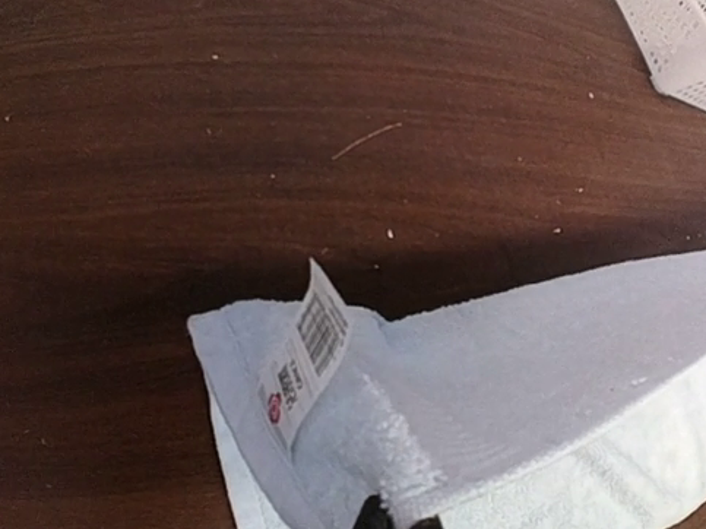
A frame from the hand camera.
Find the depth of point 255,105.
Answer:
Approx. 27.3 centimetres
From this vantage point, how far off is point 285,297?
Answer:
Approx. 24.1 centimetres
Where along the depth axis is point 278,107, counting from the camera?
Answer:
Approx. 27.7 centimetres
From this vantage point, how far off is point 326,211?
Answer:
Approx. 26.3 centimetres
Which one is closer to the lens, point 557,132 or point 60,371, in this image?
Answer:
Point 60,371
